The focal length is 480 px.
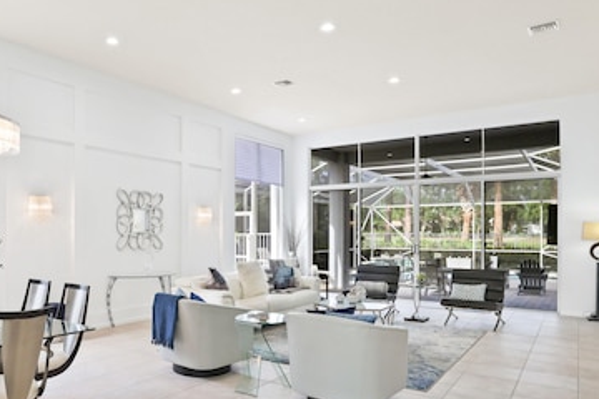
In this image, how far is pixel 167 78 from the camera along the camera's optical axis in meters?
6.61

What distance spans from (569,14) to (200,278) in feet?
16.2

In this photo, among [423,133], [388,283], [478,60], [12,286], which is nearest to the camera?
[12,286]

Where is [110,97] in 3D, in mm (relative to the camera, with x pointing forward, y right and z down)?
(6400, -2607, -1391)

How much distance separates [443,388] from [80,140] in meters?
5.01

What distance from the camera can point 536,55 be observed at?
250 inches

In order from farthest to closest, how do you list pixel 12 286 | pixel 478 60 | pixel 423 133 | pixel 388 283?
pixel 423 133
pixel 388 283
pixel 478 60
pixel 12 286

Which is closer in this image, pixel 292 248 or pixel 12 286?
pixel 12 286

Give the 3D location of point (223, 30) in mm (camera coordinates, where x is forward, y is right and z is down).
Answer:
(5190, -837, -1776)

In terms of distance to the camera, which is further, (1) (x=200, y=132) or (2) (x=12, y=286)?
(1) (x=200, y=132)

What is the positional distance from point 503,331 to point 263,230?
15.7 ft

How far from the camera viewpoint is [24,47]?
17.6ft

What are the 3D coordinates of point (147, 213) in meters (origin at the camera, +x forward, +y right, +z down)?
(6.83, -2.27, 0.22)

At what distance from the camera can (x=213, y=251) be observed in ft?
26.4

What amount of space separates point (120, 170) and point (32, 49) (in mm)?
1842

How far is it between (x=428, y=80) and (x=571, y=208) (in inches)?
126

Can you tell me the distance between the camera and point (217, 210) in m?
8.22

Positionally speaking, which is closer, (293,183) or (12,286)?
(12,286)

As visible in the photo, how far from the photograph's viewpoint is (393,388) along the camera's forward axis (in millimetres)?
3512

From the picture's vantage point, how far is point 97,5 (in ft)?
14.7

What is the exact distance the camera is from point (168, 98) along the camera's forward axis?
290 inches

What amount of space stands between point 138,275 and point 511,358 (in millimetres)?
4703

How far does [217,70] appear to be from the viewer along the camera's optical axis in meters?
6.39
